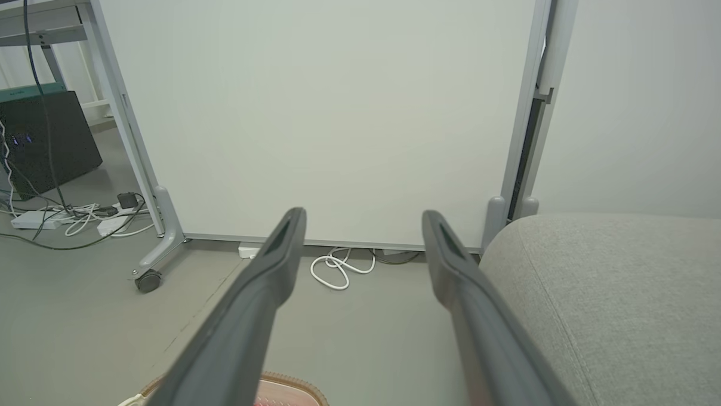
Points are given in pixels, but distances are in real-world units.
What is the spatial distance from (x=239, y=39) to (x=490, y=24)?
1.771ft

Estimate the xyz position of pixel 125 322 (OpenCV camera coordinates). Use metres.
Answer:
(-0.601, 0.304, 0.731)

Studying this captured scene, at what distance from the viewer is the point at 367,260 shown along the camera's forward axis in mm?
914

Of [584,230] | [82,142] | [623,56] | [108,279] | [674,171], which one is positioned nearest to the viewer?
[584,230]

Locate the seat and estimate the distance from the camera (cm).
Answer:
[631, 301], 27.1 cm

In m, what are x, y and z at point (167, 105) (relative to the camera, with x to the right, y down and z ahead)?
(-0.502, -0.252, 0.753)

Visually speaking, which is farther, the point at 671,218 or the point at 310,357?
the point at 310,357

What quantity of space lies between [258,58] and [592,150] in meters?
0.796

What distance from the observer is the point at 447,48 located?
0.600 metres

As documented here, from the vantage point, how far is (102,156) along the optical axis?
2.072m

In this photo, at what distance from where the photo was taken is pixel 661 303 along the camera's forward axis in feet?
0.855

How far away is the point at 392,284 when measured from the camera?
821 mm

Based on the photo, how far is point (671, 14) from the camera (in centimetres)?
49.8

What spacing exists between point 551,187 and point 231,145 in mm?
827

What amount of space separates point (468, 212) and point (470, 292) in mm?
746

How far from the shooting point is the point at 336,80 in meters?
0.663

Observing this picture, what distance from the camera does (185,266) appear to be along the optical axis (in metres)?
0.920

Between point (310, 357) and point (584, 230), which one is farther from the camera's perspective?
point (310, 357)
